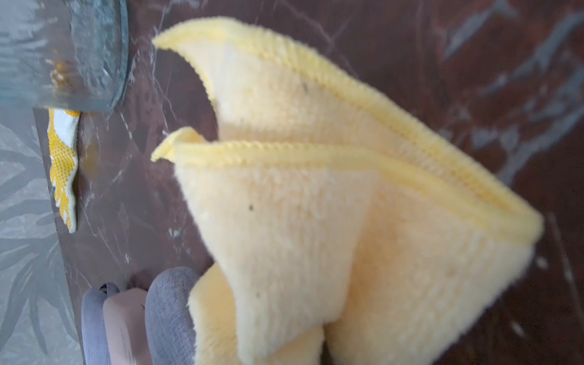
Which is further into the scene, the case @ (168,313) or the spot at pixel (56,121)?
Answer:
The spot at pixel (56,121).
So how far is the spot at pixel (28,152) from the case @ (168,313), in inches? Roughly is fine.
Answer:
25 inches.
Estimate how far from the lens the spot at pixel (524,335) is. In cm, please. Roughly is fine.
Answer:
6 centimeters.
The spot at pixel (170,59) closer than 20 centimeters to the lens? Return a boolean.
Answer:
True
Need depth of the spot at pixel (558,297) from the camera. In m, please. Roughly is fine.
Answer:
0.06 meters.
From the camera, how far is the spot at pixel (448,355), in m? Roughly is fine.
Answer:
0.08 meters.
